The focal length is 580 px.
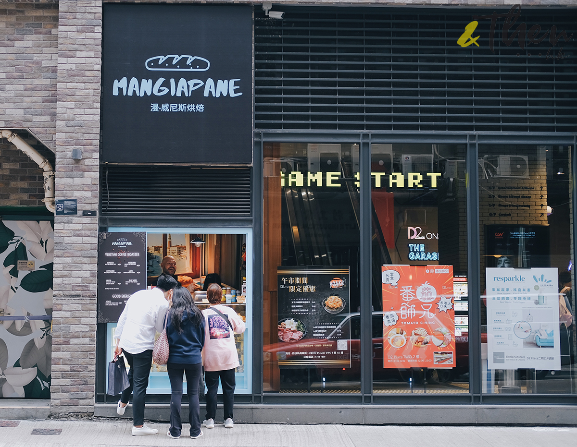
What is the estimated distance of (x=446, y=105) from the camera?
7.64m

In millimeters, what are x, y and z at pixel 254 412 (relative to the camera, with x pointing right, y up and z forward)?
(-424, -2361, 7188)

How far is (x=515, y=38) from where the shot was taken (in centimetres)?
778

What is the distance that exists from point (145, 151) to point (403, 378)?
4424 mm

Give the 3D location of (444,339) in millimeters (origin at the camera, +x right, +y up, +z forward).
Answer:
(2038, -1520, 7512)

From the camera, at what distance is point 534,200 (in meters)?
7.70

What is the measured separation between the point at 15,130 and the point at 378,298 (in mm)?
5298

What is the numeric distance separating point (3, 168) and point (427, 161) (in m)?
5.88

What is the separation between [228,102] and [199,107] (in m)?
0.38

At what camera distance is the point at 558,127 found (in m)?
7.77

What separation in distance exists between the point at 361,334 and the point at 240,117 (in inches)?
126

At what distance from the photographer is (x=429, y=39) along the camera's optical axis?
304 inches

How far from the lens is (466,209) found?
7605mm

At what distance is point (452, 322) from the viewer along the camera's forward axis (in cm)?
753

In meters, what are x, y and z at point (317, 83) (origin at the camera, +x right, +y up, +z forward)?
(0.39, 1.86, 7.62)

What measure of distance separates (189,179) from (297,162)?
1.44 meters

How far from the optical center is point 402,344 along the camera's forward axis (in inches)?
295

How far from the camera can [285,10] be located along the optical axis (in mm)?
7648
